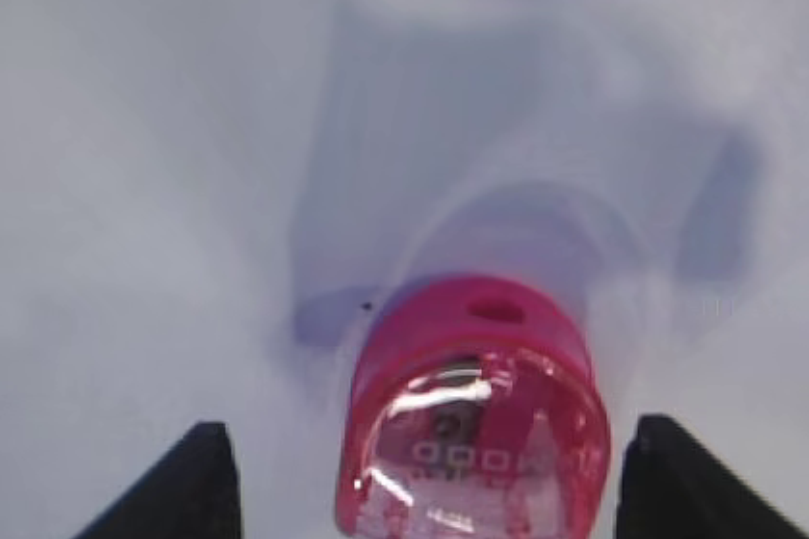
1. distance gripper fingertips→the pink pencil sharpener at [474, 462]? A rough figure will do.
1 centimetre, roughly.
